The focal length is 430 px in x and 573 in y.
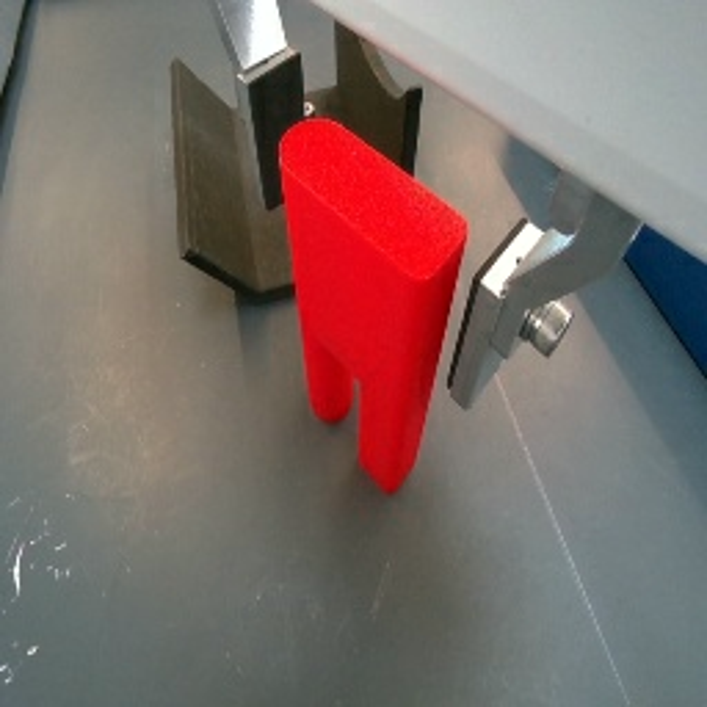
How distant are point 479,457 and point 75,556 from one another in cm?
16.5

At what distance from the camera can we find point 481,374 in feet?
0.439

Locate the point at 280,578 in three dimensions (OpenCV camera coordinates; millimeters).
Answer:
(-25, 64, 163)

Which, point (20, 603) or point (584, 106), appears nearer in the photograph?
point (584, 106)

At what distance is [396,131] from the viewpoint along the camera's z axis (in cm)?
18.5

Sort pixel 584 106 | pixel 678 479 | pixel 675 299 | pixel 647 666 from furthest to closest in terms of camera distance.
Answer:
pixel 675 299 → pixel 678 479 → pixel 647 666 → pixel 584 106

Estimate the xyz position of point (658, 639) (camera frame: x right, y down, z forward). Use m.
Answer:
(0.112, 0.077, 0.152)

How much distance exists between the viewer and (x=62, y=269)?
0.754 feet

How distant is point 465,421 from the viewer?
0.189 metres

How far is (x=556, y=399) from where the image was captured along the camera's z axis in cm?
19.3

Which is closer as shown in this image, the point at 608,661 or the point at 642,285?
the point at 608,661

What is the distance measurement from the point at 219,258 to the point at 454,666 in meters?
0.157

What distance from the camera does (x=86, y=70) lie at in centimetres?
30.9

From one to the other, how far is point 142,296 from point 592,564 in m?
0.223

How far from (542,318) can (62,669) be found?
0.594 ft

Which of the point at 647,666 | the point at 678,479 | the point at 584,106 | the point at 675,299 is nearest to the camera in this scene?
the point at 584,106

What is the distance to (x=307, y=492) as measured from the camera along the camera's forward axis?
17.7 cm

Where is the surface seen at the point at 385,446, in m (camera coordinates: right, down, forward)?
(0.014, 0.024, 0.149)

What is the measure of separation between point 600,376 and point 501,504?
0.231 ft

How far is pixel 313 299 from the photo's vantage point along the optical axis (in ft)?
0.437

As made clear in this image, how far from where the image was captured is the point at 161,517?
0.173 meters

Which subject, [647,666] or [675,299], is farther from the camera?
[675,299]

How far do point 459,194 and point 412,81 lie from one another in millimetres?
90
